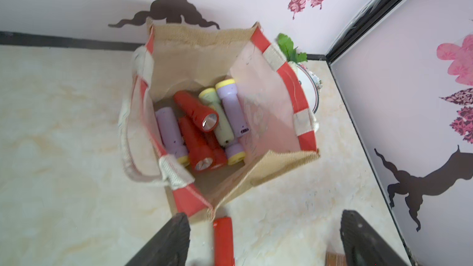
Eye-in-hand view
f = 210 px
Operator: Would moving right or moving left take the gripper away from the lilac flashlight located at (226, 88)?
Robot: Right.
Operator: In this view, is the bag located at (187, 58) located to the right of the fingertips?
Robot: Nope.
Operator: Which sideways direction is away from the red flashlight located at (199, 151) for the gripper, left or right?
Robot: Right.
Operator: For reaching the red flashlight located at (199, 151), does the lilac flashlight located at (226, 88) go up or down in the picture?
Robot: Down.
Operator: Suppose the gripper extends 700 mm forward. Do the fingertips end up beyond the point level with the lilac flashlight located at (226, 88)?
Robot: Yep.
